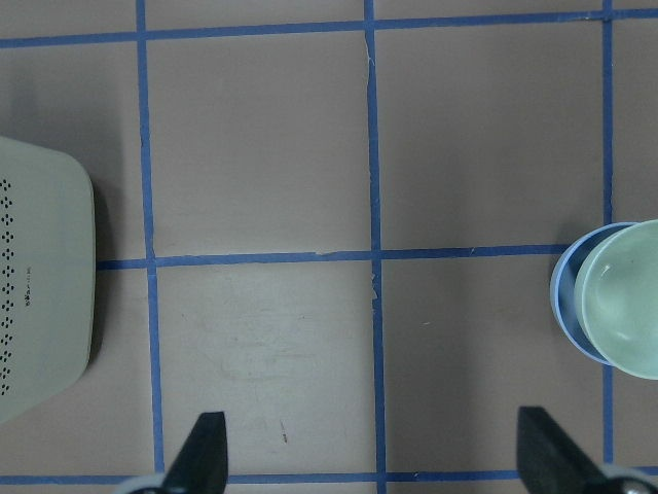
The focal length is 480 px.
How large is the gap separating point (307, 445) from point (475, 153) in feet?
1.171

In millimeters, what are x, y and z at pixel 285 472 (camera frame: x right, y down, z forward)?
(-50, 243, 517)

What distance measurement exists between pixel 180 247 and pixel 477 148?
1.083ft

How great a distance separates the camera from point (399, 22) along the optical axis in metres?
0.493

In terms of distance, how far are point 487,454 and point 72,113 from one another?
573mm

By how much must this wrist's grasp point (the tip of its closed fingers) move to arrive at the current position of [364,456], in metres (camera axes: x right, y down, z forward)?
(0.023, 0.166, 0.353)

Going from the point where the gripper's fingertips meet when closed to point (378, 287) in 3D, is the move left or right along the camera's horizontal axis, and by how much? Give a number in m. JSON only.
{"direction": "right", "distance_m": 0.038}

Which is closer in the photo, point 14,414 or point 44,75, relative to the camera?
point 14,414

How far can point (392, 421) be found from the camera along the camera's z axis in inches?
20.11

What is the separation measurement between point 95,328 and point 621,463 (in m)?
0.582

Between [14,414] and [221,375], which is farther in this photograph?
[221,375]

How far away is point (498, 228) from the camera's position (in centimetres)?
49.8

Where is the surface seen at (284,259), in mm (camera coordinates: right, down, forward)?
(-51, 12, 507)

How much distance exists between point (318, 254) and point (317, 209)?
48 millimetres

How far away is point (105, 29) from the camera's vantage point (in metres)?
0.503

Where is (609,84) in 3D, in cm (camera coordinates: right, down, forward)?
(28.5, -16.9, 48.9)

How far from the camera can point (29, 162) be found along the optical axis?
405mm

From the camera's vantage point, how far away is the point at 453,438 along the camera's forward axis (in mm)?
509

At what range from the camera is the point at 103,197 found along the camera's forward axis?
0.511m

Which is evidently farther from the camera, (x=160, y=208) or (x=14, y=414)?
(x=160, y=208)

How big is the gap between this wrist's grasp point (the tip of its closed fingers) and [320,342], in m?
0.353

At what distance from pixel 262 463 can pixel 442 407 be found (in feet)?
0.668

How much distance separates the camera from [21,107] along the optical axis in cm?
50.9

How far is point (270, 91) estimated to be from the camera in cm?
50.0

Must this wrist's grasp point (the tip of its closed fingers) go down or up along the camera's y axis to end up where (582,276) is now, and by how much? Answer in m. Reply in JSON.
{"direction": "up", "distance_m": 0.033}
